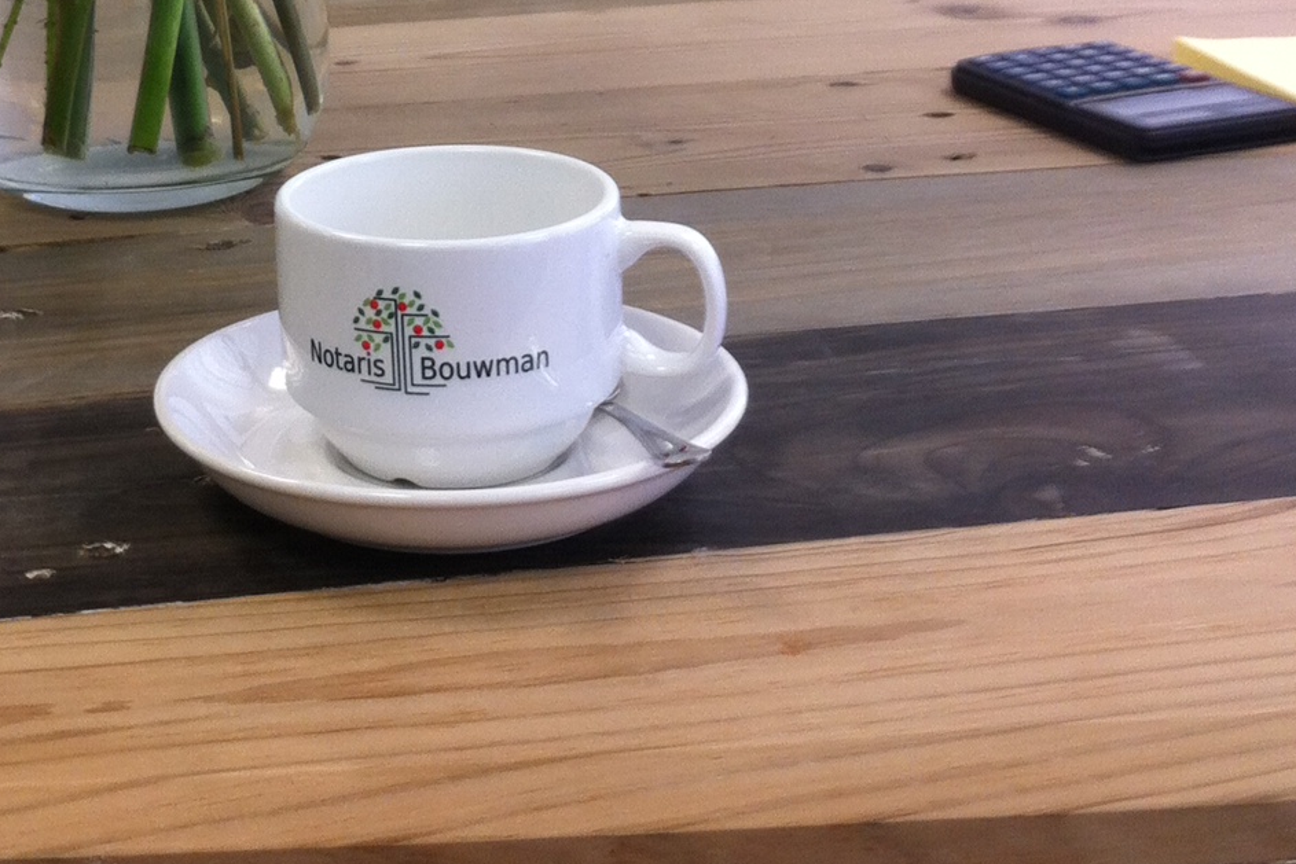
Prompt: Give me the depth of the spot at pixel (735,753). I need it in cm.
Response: 81.4

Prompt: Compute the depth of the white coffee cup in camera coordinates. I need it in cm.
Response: 88.9

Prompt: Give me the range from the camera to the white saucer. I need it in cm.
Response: 89.4

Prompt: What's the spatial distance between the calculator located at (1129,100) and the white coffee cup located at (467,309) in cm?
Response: 44.3

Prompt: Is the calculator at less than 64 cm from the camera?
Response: no

